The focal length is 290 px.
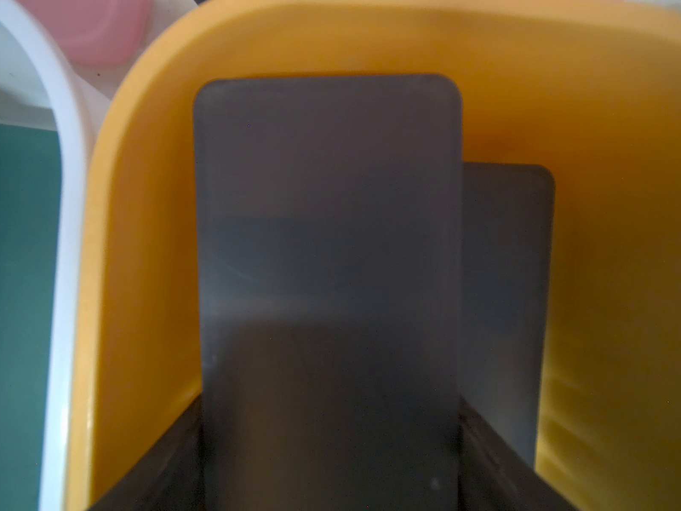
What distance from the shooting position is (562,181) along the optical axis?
0.109m

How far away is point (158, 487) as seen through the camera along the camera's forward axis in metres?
0.061

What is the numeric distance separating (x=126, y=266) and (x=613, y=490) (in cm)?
16.3

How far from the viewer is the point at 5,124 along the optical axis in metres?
0.102

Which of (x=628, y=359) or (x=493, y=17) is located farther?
(x=628, y=359)

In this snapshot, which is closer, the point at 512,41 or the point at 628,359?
the point at 512,41

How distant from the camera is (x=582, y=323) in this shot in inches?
4.39

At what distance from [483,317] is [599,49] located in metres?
0.077

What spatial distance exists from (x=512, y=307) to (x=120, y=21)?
0.685ft

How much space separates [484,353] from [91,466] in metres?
0.120

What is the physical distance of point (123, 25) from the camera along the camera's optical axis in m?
0.129

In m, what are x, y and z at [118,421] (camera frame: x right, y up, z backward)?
(-0.058, -0.040, -0.071)

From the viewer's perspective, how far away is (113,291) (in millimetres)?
67

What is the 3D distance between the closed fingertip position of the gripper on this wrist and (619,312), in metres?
0.098

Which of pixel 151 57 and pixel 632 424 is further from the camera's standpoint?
pixel 632 424

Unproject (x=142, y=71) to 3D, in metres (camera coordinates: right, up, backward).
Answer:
(-0.047, 0.040, -0.064)

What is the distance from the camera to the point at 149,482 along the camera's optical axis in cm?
6.0

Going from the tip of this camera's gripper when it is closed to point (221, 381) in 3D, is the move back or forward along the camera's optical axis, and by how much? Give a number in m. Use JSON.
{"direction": "back", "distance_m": 0.024}

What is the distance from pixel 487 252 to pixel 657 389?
0.188 ft

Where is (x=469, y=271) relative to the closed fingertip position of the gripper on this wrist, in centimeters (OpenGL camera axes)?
(4.7, 4.5, -1.2)

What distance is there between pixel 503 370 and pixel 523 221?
5.1 cm

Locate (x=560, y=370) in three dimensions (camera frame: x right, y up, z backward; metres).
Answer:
(0.086, -0.042, -0.119)

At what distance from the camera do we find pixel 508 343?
10.9cm

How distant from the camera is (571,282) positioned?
115 millimetres

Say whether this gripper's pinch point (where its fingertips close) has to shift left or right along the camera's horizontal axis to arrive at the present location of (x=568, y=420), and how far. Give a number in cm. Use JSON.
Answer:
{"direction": "right", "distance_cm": 8.7}
